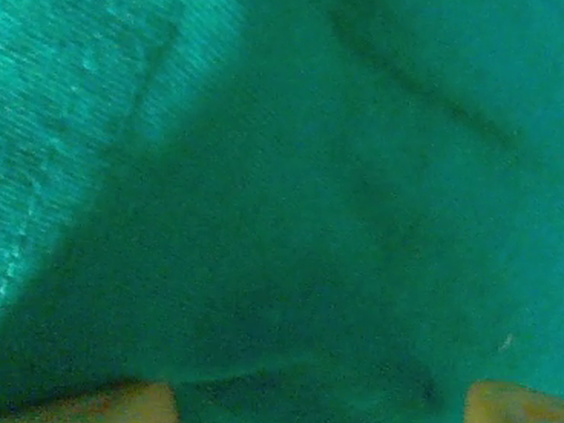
pre-approach gripper alignment for the green cloth at pixel (316, 126) ... right 0.0 cm, then up 4.0 cm
the green cloth at pixel (316, 126) approach depth from the gripper tips ... 1.7 cm
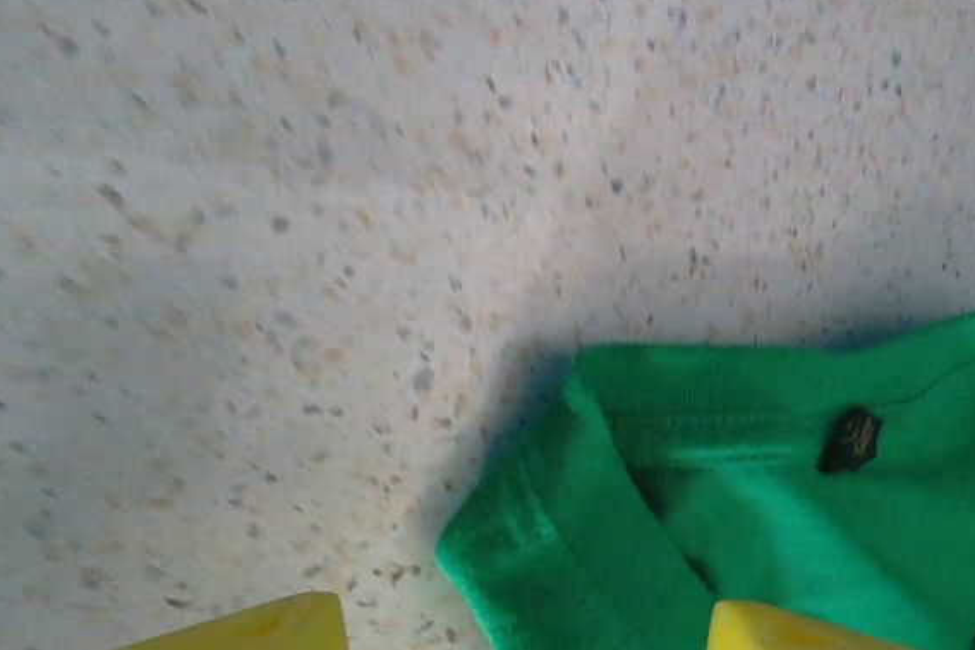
the green cloth at pixel (666, 493) approach depth from the gripper tips ... 4.5 cm
